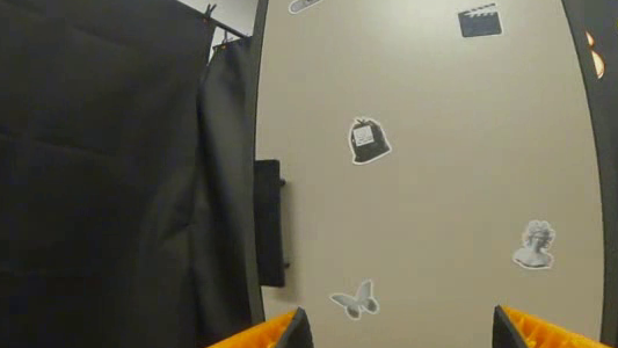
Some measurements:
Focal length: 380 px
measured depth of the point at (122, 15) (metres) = 1.156
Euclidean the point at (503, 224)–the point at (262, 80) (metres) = 0.325
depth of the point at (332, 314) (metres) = 0.373
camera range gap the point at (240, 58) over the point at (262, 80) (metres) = 0.803
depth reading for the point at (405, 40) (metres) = 0.365
